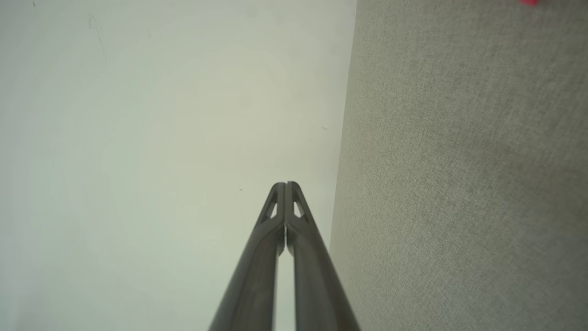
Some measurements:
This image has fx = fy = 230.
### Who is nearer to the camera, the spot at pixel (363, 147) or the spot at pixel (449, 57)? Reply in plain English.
Closer: the spot at pixel (449, 57)

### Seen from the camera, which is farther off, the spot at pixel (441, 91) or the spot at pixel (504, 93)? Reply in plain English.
The spot at pixel (441, 91), I'd say.

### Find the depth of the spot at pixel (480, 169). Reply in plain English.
Somewhere near 14.1 centimeters.

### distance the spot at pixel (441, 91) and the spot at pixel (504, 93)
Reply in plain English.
Around 5.3 centimeters, point to point.

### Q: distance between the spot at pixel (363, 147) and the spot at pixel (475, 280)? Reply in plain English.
Approximately 22.1 centimeters.

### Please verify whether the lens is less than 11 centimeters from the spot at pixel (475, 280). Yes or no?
no

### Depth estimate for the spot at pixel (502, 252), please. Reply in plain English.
It's about 13.0 centimeters away.

